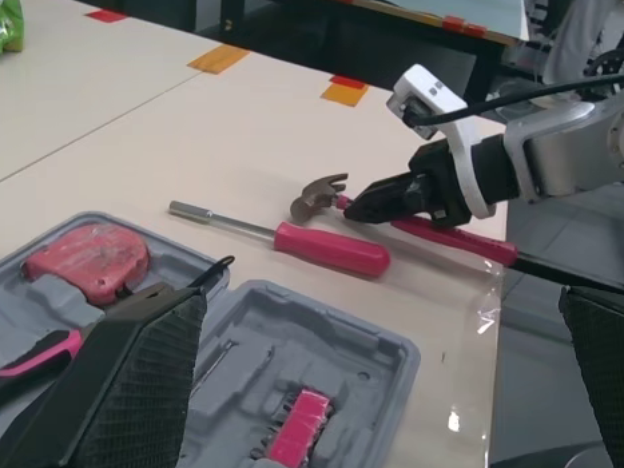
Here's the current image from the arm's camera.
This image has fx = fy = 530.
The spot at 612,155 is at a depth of 0.328 m.
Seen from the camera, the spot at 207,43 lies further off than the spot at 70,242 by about 0.435 m.
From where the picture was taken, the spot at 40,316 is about 0.295 m away.
